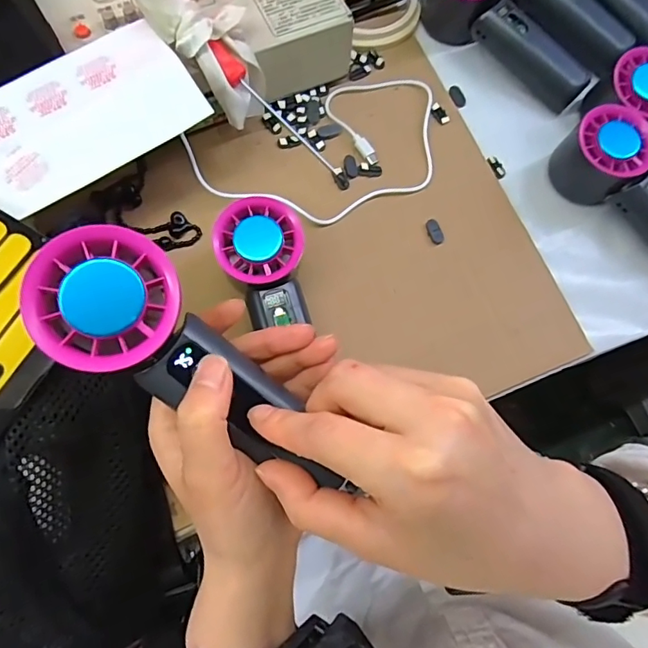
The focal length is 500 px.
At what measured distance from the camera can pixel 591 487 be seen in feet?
0.69

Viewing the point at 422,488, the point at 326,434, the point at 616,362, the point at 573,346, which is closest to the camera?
the point at 422,488

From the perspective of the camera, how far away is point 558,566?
0.19m

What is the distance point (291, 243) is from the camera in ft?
1.07

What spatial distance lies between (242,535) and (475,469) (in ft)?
0.36

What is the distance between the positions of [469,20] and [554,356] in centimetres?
28.0

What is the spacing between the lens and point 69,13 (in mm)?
365

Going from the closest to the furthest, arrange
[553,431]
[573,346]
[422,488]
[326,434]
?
[422,488]
[326,434]
[573,346]
[553,431]

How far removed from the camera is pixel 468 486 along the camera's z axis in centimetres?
16.4

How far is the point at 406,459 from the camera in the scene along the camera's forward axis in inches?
6.38

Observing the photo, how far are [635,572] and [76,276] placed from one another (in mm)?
246

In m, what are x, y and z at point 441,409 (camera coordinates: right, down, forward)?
(0.040, 0.028, 0.171)

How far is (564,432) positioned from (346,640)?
1.03m

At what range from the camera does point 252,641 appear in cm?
23.9

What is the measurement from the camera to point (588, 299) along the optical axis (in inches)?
14.70

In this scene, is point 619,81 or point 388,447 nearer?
point 388,447

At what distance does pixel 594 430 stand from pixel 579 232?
0.82 m

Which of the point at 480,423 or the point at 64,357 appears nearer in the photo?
the point at 480,423

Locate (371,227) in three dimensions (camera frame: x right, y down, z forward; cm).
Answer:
(3.8, -7.8, 40.3)

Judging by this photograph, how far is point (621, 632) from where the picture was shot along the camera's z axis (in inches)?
10.20

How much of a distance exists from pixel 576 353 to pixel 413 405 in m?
0.24

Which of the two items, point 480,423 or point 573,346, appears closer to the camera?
point 480,423

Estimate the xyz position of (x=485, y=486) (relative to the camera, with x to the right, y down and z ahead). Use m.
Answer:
(0.054, 0.054, 0.169)
